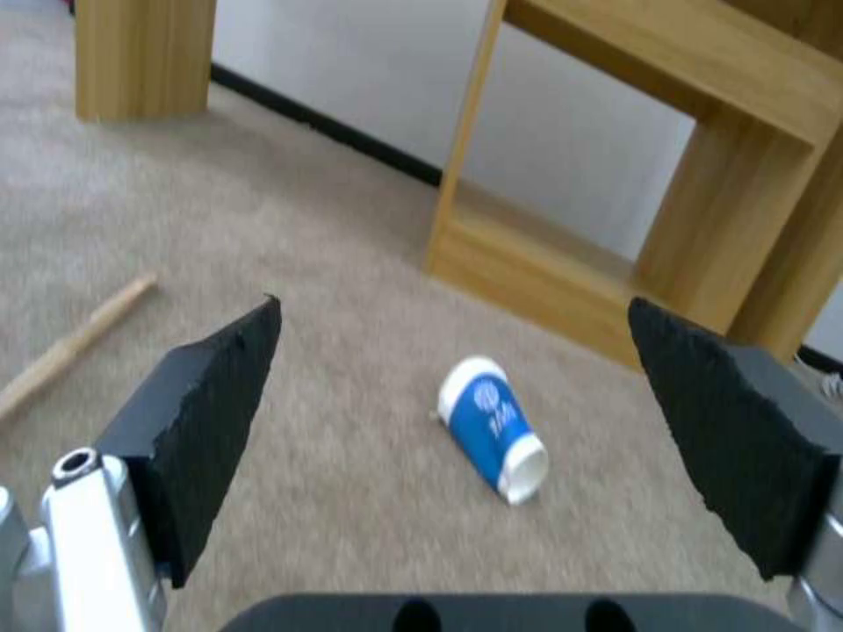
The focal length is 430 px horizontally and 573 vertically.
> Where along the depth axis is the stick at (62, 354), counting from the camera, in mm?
Around 400 mm.
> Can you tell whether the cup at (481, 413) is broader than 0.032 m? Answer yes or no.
Yes.
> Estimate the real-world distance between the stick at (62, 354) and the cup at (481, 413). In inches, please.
Close to 16.4 in.
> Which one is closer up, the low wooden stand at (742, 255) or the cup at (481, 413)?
It looks like the cup is nearer.
